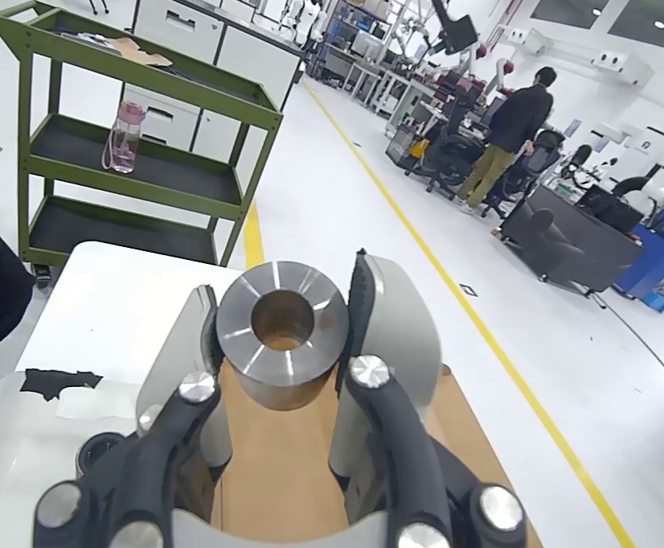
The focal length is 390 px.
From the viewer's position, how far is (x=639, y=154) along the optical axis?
289.2 cm

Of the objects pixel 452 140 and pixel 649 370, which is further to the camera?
pixel 452 140

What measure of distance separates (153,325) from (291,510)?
0.317 metres

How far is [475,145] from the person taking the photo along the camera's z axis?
3796 mm

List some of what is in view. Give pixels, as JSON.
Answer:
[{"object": "metal sleeve", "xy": [282, 340]}]

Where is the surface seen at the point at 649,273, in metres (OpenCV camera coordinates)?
(2.892, -0.007, 3.591)

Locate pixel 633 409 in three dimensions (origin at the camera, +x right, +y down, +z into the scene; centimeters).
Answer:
(170.1, 76.1, 218.2)

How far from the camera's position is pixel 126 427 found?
0.389m

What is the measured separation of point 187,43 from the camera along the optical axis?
1.537 metres

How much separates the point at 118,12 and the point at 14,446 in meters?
4.918

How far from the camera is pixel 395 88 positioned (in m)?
5.468

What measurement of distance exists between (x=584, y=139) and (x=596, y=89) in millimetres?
2444

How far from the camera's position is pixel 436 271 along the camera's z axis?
8.199 feet

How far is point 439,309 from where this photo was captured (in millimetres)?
2131

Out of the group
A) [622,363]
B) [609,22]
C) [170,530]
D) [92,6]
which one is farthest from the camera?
[609,22]

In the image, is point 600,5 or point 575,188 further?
point 600,5

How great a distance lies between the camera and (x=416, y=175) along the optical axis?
4193 millimetres

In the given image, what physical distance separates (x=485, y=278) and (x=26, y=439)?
2762 mm
